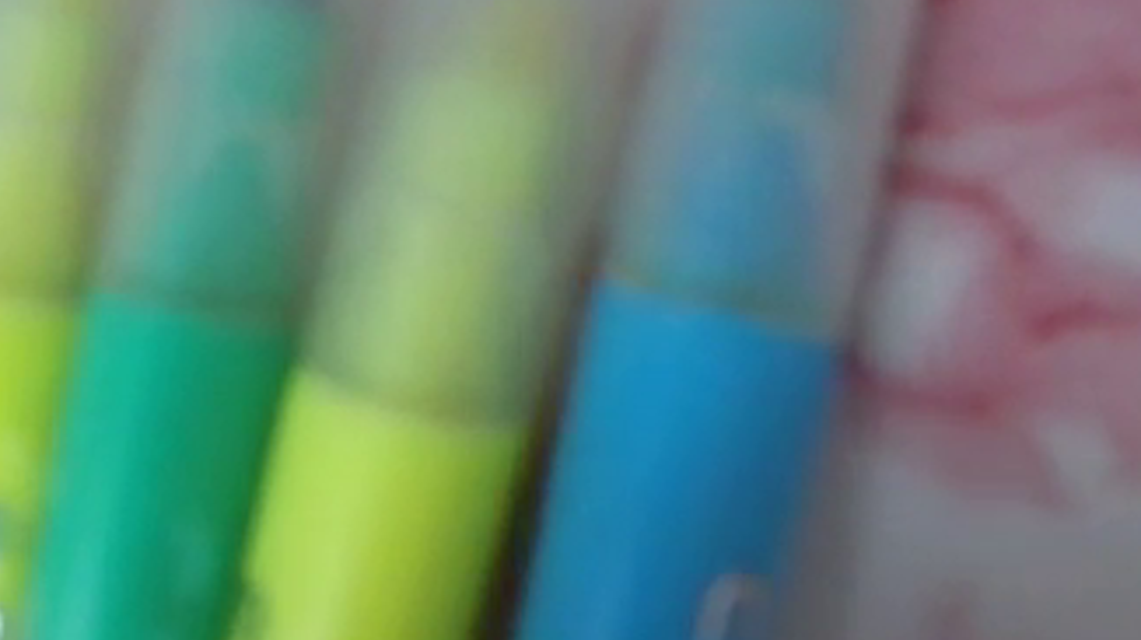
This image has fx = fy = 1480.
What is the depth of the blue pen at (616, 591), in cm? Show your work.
True span ≈ 1.4 cm
Opposite edges: (529, 570), (767, 627)
Span in the image = √((767 − 529)² + (627 − 570)²) = 245 px
Distance = focal length × true span / span in the image = 1480 × 1.4 / 245 = 8.5 cm
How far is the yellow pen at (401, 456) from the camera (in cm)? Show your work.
True span ≈ 1.5 cm
Opposite edges: (280, 423), (516, 489)
Span in the image = √((516 − 280)² + (489 − 423)²) = 245 px
Distance = focal length × true span / span in the image = 1480 × 1.5 / 245 = 9.1 cm
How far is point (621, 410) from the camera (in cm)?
8.4
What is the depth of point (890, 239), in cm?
9.0
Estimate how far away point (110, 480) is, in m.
0.089
